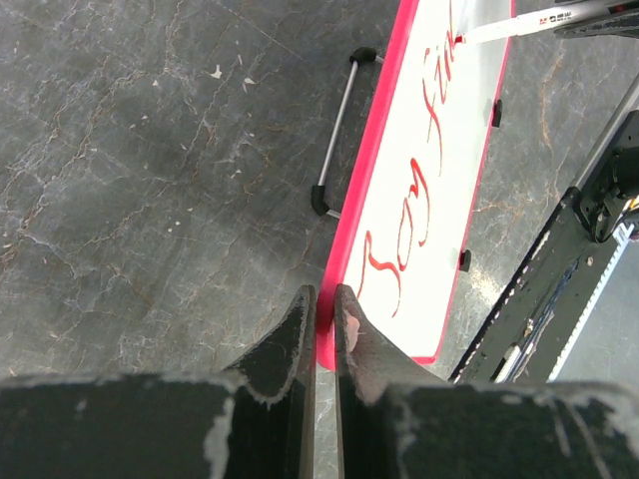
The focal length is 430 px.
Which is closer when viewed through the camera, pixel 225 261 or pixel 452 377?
pixel 225 261

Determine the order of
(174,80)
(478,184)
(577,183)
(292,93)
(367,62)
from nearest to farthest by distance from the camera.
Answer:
1. (174,80)
2. (292,93)
3. (367,62)
4. (478,184)
5. (577,183)

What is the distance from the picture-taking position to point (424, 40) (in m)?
0.18

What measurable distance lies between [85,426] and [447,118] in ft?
0.82

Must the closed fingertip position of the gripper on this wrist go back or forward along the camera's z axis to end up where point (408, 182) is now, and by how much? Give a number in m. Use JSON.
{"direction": "forward", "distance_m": 0.050}

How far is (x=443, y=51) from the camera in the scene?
0.21 metres

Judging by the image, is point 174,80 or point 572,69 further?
point 572,69

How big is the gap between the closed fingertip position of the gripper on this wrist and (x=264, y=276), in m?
0.20

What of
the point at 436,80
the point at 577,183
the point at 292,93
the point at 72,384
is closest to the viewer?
the point at 72,384

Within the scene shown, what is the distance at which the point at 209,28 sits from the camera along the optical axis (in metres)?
0.33

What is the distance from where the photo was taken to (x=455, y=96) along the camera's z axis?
25.7 centimetres

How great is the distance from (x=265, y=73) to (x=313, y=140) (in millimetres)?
65

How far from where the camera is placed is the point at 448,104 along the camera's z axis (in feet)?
0.81

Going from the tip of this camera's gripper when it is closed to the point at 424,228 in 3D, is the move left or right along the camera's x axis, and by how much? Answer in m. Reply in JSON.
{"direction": "right", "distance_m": 0.059}

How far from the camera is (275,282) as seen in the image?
1.134 ft

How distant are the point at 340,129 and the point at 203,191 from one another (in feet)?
0.43

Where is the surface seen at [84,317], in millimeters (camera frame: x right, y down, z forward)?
(-155, 52, 287)

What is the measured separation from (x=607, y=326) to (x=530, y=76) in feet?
1.10

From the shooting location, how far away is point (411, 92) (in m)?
0.18

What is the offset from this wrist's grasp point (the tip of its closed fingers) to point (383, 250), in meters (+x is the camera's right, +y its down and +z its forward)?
(0.025, -0.014, 0.033)

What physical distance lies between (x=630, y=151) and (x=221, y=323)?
536 millimetres

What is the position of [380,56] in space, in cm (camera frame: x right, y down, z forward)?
(5.7, -16.8, 39.5)

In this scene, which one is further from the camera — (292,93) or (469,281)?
(469,281)

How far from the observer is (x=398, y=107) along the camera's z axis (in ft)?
0.54

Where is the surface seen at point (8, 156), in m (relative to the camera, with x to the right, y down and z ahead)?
(-0.192, -0.052, 0.270)

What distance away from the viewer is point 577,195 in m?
0.52

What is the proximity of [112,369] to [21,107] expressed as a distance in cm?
17.8
